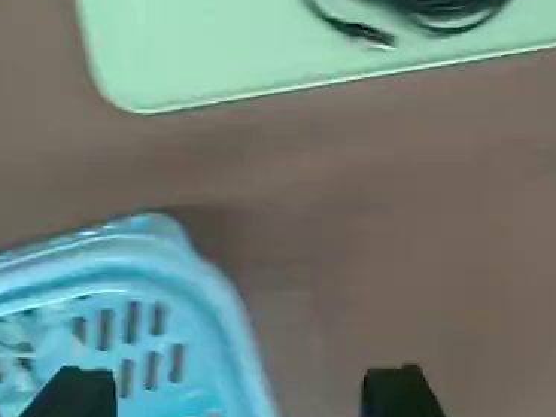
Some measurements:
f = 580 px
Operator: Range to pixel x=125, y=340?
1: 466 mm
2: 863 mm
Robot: 1
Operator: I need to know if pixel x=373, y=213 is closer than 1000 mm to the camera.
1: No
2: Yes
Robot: 2
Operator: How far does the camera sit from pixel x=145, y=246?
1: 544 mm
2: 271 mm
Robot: 2
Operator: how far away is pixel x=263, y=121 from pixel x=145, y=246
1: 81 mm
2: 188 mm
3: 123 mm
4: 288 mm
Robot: 2
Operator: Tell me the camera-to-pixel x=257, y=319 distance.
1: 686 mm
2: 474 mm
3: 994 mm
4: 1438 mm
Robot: 2
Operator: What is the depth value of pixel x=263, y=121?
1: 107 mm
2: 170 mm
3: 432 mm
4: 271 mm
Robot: 3
